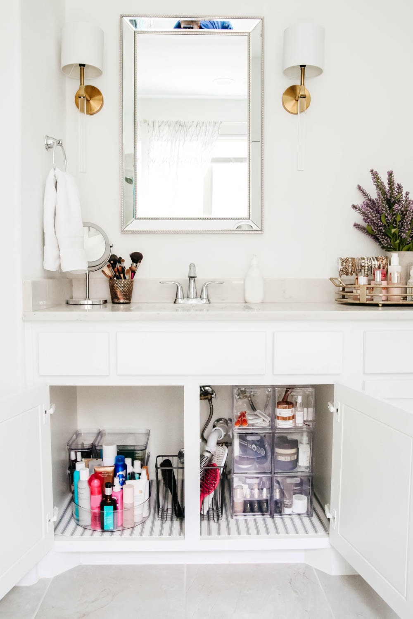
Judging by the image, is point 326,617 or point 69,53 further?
point 69,53

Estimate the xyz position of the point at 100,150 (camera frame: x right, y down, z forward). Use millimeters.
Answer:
(-490, -741, 2080)

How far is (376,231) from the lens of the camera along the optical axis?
203 centimetres

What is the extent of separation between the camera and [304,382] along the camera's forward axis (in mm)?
1634

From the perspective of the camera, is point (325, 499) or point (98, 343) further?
point (325, 499)

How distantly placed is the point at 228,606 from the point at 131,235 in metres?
1.52

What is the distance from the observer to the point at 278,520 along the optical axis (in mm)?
1794

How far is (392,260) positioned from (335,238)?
1.10 feet

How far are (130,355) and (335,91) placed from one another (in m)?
1.55

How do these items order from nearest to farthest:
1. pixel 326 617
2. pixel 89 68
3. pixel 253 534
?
pixel 326 617 → pixel 253 534 → pixel 89 68

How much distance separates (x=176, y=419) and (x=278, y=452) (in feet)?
1.84

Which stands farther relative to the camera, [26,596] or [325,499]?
[325,499]

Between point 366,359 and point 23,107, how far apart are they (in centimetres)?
150

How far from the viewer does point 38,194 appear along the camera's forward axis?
5.60 feet

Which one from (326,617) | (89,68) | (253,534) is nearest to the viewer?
(326,617)

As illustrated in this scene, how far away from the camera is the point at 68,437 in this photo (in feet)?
6.53

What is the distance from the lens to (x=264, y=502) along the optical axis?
1839 millimetres

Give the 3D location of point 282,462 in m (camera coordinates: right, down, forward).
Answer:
(0.31, 0.62, 1.81)

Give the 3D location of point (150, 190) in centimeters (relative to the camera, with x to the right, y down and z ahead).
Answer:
(-26, -55, 209)

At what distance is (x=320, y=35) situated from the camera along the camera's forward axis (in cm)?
194

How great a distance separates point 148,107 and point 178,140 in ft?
0.66

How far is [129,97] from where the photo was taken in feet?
6.73

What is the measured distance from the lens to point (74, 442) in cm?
199
